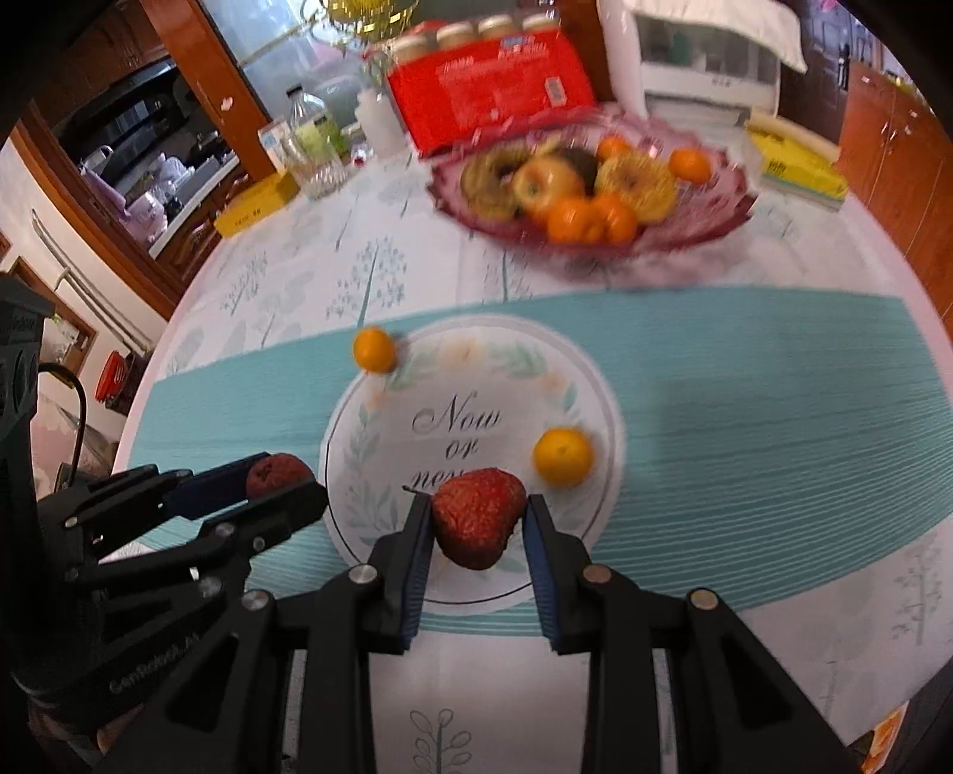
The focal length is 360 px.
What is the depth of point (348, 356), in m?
0.285
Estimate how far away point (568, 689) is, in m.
0.146
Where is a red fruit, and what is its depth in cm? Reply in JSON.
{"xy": [477, 509], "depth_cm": 10.2}
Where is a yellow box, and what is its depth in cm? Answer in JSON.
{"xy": [266, 197], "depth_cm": 49.0}
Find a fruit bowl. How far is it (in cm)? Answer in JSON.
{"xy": [709, 211], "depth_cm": 21.7}
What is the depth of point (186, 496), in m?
0.112
